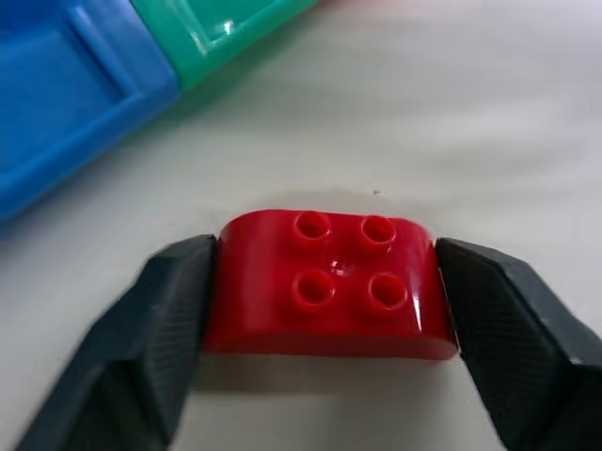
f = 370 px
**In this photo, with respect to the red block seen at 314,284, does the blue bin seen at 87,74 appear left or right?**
Left.

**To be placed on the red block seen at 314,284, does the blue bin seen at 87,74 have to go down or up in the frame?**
Down.

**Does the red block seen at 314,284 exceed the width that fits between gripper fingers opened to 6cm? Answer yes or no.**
No.

